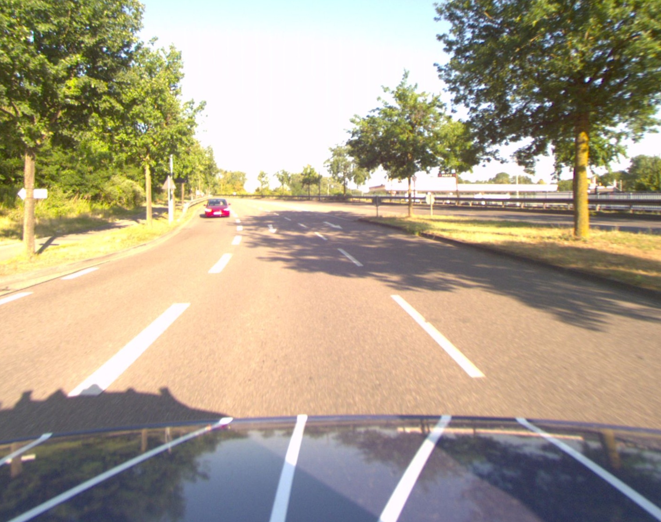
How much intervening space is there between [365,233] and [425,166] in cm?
540

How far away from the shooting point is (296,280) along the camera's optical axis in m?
8.91

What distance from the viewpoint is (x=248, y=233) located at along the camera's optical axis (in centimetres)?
1988

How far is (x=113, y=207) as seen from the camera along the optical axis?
3351cm

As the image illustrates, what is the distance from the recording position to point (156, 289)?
8.48 metres

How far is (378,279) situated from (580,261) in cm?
412

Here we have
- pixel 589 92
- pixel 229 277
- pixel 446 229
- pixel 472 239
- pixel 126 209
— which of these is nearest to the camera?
pixel 229 277

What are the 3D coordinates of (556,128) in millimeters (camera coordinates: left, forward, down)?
(-6295, 11976, -3758)

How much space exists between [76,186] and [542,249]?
111ft

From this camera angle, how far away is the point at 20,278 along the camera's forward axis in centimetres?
948

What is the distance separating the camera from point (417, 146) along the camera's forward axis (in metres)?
21.4

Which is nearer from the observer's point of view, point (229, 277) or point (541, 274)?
point (541, 274)

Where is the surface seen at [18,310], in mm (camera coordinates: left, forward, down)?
(5294, 7042, 825)

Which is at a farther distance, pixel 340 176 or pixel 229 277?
pixel 340 176

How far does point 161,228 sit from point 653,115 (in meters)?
19.9

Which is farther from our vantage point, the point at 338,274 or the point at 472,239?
the point at 472,239

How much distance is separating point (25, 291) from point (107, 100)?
540 cm

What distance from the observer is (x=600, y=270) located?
8.29m

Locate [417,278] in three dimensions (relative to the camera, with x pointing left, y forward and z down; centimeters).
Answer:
(-171, 881, 30)

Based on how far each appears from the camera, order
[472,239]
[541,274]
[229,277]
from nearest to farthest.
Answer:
[541,274] → [229,277] → [472,239]

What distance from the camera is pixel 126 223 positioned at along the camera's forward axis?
2536 centimetres

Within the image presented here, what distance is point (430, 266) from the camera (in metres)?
10.1

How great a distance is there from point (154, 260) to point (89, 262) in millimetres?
1783
